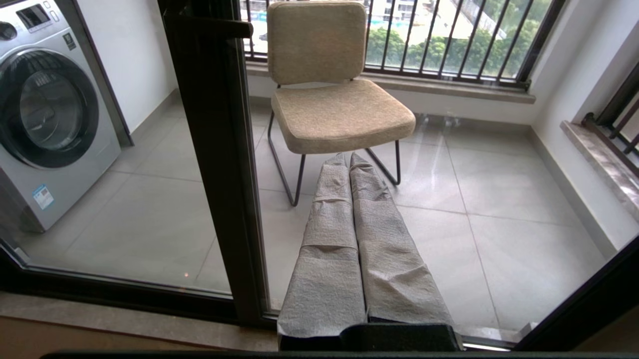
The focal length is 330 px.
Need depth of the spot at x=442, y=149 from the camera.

Around 194cm.

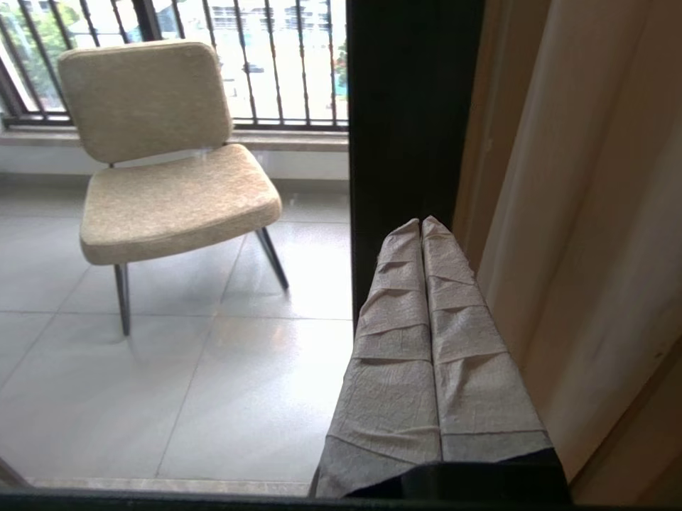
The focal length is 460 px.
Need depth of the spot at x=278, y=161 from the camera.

Around 215cm.

